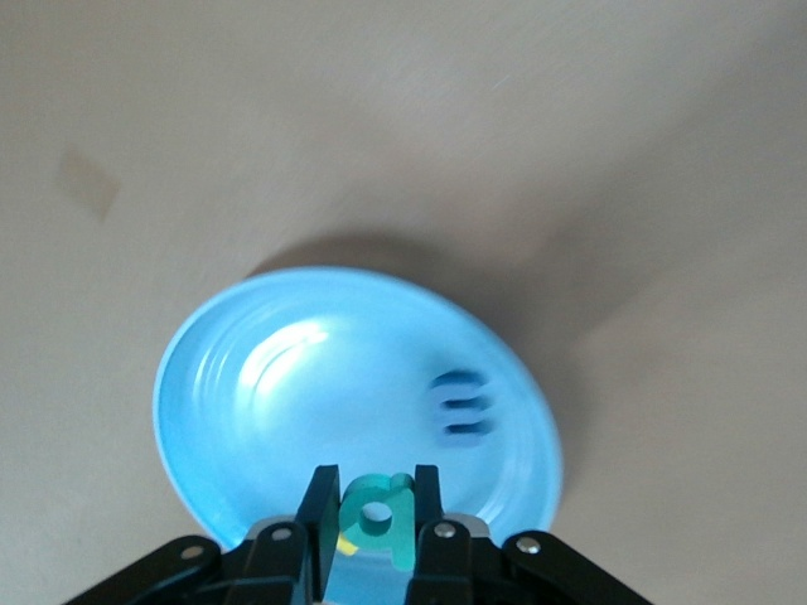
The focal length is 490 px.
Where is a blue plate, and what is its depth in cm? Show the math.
Position in the image: (309, 366)
Edge pixels: (154, 409), (545, 402)
Size in pixels = √((545 − 154)² + (409 − 402)²) = 391 px
Actual size ≈ 18.6 cm
Distance = focal length × actual size / size in pixels = 490 × 18.6 / 391 = 23.3 cm
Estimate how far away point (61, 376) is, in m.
0.28
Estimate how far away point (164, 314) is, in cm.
24.6
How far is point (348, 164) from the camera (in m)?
0.20
